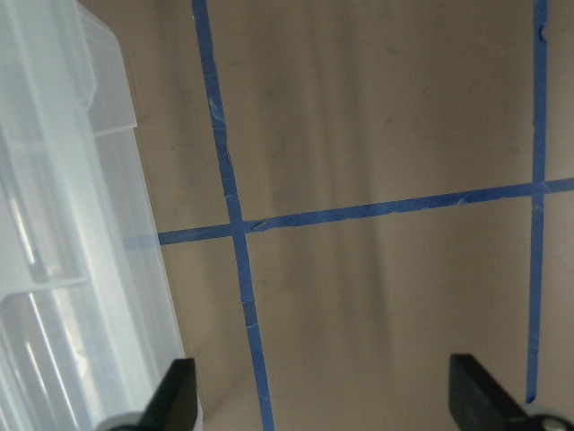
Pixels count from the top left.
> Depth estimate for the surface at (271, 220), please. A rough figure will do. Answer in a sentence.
In this image, the depth of the surface at (271, 220) is roughly 32 cm.
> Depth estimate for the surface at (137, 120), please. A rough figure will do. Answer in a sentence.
In this image, the depth of the surface at (137, 120) is roughly 30 cm.
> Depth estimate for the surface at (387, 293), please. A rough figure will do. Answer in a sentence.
In this image, the depth of the surface at (387, 293) is roughly 34 cm.
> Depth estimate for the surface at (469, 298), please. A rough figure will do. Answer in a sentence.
In this image, the depth of the surface at (469, 298) is roughly 35 cm.
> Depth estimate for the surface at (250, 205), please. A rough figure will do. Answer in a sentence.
In this image, the depth of the surface at (250, 205) is roughly 32 cm.
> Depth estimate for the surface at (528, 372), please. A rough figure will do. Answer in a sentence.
In this image, the depth of the surface at (528, 372) is roughly 37 cm.
